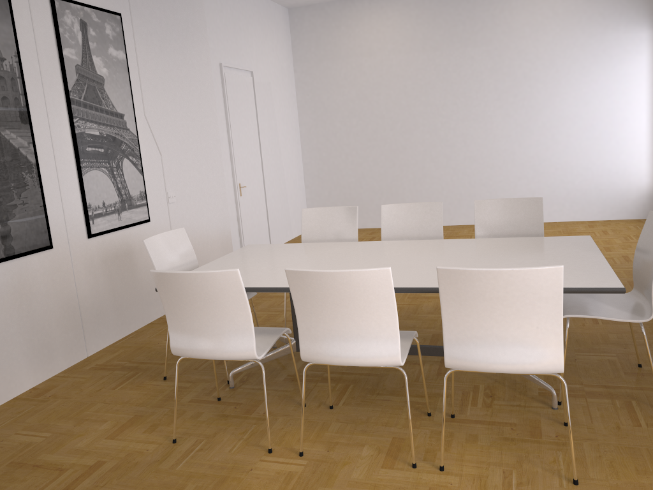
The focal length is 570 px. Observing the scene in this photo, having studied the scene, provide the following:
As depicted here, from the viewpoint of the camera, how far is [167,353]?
12.1 feet

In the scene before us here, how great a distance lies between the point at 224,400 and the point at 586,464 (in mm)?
1953

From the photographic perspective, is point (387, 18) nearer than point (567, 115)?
No

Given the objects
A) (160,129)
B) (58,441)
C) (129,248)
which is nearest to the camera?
(58,441)

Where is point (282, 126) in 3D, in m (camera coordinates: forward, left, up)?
(8.43, 0.66, 1.59)

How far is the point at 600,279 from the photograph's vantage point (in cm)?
260

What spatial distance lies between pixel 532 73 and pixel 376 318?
21.6 feet

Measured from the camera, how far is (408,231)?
4.32 metres

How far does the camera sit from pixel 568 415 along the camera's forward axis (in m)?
2.31

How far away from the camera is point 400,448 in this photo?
8.79 ft

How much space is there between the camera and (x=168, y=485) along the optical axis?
2548mm

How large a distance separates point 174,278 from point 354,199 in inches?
257

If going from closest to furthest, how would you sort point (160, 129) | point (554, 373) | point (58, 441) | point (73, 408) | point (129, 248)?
point (554, 373) → point (58, 441) → point (73, 408) → point (129, 248) → point (160, 129)

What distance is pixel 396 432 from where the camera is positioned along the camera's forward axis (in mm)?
2817

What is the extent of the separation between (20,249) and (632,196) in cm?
746

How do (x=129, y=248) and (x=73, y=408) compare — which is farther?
(x=129, y=248)

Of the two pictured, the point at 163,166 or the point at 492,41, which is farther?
the point at 492,41

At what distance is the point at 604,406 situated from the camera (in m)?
2.89

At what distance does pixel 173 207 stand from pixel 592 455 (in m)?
4.13

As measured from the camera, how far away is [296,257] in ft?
12.2

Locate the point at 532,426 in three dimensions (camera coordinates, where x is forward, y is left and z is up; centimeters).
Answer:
(277, -101, -95)

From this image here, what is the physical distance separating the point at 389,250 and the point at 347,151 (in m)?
5.43

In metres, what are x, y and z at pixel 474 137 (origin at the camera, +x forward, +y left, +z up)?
(8.28, -2.16, 1.40)
